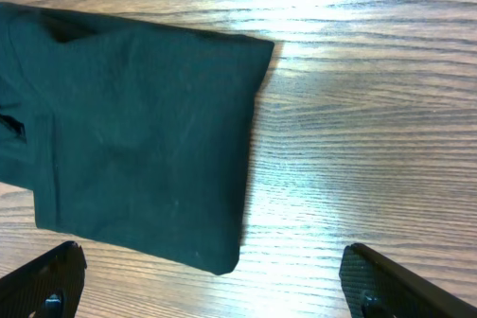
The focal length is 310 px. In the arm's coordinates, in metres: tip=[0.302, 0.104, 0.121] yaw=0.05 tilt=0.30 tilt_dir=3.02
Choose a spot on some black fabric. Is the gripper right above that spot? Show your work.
Black fabric: at (87, 106)
Spot straight below the gripper: (268, 129)
Offset right in the image ≈ -0.138 m
Offset up in the image ≈ 0.008 m
Image right, in the arm's axes = (cos(yaw), sin(yaw)) = (cos(0.05), sin(0.05)) = (0.999, 0.050)
Image up, in the arm's axes = (-sin(yaw), cos(yaw)) = (-0.050, 0.999)
Move = offset right × image right + offset up × image up = -0.138 × (0.999, 0.050) + 0.008 × (-0.050, 0.999) = (-0.138, 0.001) m
Target = tip + move = (0.302, 0.104) + (-0.138, 0.001) = (0.164, 0.105) m
Length of the move = √((-0.138)² + 0.001²) = 0.138 m
Lined up (within 0.02 m)? 0.138 ≥ 0.02, so no
